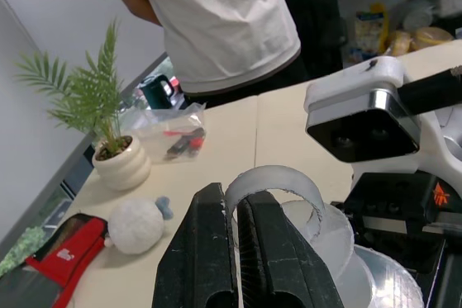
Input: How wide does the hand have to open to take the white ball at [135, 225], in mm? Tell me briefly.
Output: The width across the white ball at [135, 225] works out to 75mm.
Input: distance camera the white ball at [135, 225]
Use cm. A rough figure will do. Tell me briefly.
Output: From where the picture was taken, the white ball at [135, 225] is about 44cm away.
